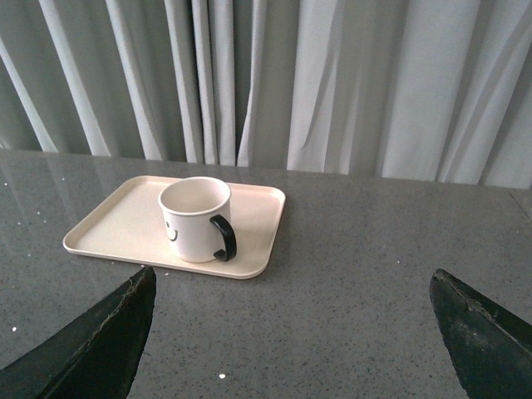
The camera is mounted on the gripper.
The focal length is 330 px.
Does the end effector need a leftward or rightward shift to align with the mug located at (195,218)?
Left.
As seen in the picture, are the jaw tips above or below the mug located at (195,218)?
Below.
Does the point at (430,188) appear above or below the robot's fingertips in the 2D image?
Above.
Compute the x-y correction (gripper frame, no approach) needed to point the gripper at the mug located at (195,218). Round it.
Left 4 in / down 6 in.
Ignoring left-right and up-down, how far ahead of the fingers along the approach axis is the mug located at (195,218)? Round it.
10 in.
